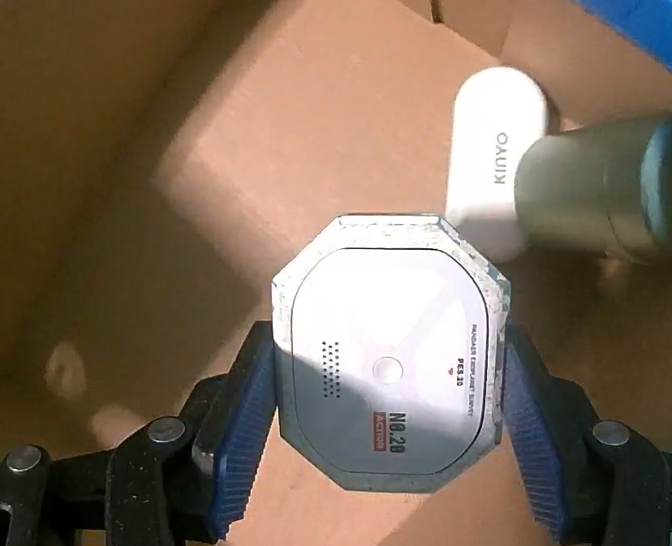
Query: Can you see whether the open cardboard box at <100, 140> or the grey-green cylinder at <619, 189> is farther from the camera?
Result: the open cardboard box
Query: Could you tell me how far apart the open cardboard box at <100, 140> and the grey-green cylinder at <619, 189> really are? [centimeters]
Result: about 21.5 centimeters
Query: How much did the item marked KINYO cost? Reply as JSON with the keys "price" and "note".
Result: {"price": null, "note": "The price can't be told from the photo."}
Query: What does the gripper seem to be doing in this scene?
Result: It seems to be picking up or placing an eight-sided item in a cardboard box.
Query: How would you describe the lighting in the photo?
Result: The lighting is uneven, with bright patches and strong shadows across the scene.
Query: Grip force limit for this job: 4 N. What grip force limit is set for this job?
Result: The grip force limit is set to 4 N.
